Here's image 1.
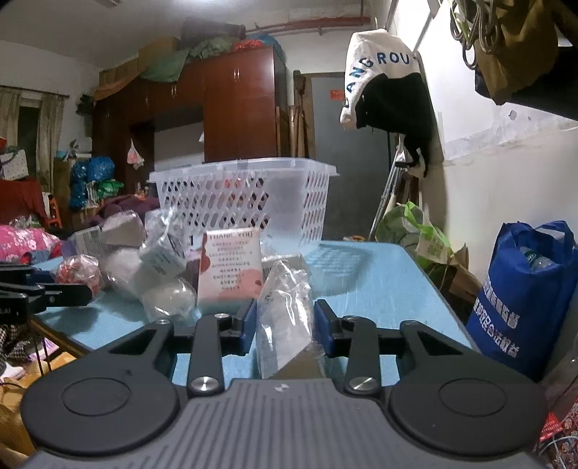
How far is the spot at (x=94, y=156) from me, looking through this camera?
approx. 9.6 feet
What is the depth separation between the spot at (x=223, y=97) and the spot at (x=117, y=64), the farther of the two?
approx. 1.5 feet
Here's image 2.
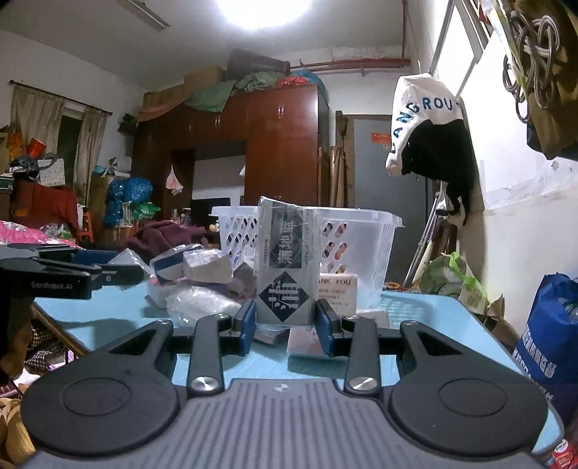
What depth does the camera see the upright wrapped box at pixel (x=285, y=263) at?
approx. 0.4 feet
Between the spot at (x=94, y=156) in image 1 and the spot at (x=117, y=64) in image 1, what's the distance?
approx. 5.0 feet
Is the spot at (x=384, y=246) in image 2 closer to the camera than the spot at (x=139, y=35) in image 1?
yes
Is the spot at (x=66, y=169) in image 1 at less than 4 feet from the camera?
no
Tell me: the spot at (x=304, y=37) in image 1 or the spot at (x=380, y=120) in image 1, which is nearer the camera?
the spot at (x=380, y=120) in image 1
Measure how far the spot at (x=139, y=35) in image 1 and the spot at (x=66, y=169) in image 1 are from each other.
approx. 6.7 feet
